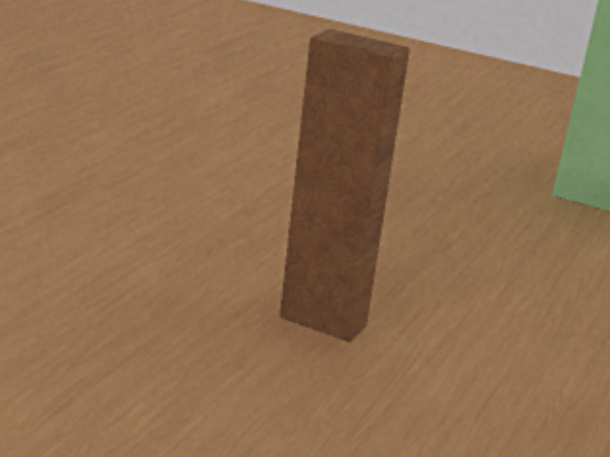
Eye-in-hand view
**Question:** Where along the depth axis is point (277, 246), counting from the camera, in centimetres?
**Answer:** I'd say 273.0 centimetres.

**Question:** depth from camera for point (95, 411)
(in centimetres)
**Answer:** 201.5 centimetres, roughly.

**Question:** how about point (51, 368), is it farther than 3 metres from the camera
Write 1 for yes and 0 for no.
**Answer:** 0

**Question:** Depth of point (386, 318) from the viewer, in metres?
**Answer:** Estimated at 2.456 metres.

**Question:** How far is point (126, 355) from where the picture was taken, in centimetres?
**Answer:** I'd say 220.2 centimetres.

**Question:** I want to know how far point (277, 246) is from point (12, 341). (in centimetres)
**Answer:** Just about 78.0 centimetres.

